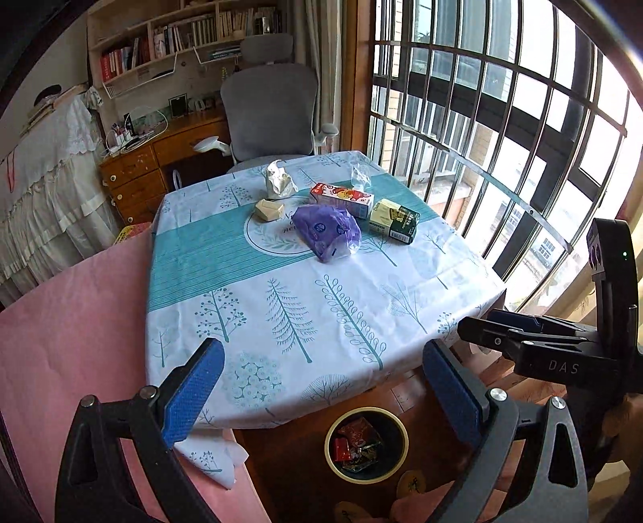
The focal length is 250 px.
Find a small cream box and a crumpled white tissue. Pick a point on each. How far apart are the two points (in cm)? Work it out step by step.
Small cream box: pixel (269, 209), depth ≈ 51.2 cm
Crumpled white tissue: pixel (279, 180), depth ≈ 54.5 cm
Gap across the image ≈ 8.1 cm
Depth gap = 54.5 − 51.2 = 3.3 cm
Straight-line distance = √(gap across the image² + depth gap²) = √(8.1² + 3.3²) = 8.7 cm
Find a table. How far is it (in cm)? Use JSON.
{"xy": [305, 305], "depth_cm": 38.5}
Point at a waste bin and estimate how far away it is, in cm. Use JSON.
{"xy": [367, 445], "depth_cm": 68.4}
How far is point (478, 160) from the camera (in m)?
0.652
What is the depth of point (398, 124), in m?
0.896
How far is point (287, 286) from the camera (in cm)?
40.9
